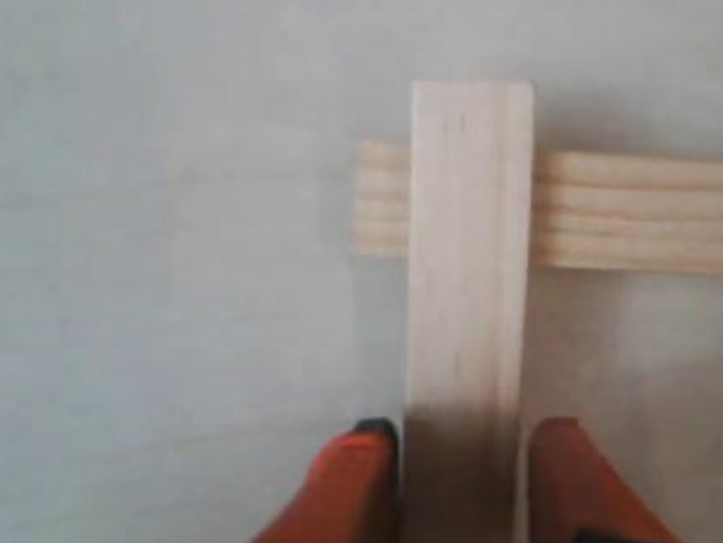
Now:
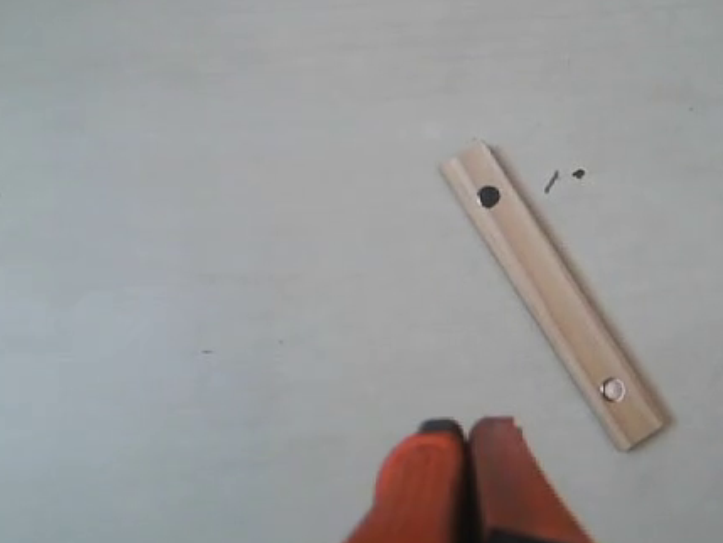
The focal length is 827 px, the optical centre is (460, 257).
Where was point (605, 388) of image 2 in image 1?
out of view
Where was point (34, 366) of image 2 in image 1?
out of view
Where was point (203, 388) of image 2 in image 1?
out of view
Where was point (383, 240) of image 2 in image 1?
out of view
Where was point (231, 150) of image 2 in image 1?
out of view
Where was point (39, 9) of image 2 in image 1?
out of view
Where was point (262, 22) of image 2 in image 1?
out of view
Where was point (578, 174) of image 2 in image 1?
out of view
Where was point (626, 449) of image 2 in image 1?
out of view
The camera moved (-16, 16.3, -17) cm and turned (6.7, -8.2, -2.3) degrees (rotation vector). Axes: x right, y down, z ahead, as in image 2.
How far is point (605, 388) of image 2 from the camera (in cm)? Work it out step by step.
Match in image 1: out of view, so can't triangulate
Depth: about 27.1 cm
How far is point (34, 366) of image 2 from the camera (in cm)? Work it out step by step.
Match in image 1: out of view, so can't triangulate
Depth: about 26.7 cm
